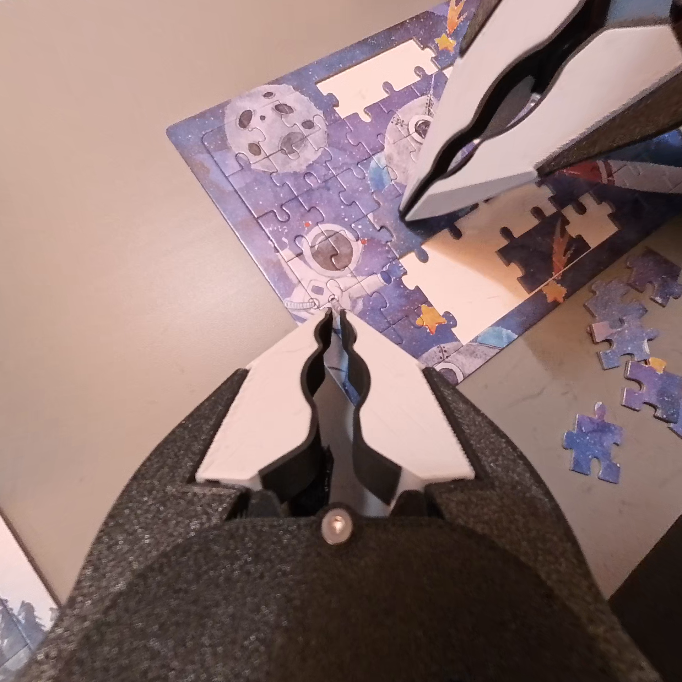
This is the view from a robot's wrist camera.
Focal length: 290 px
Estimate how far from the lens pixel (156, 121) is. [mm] Around 167 millimeters.
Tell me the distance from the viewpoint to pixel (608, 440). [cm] 15.6 centimeters, roughly.
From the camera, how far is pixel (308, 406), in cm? Depth: 8.1 centimeters.
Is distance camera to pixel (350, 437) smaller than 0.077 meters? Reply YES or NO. NO
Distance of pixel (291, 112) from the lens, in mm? 177 millimeters or so.
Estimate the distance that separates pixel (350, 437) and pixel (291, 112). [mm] Roughly 196 millimeters in a straight line.
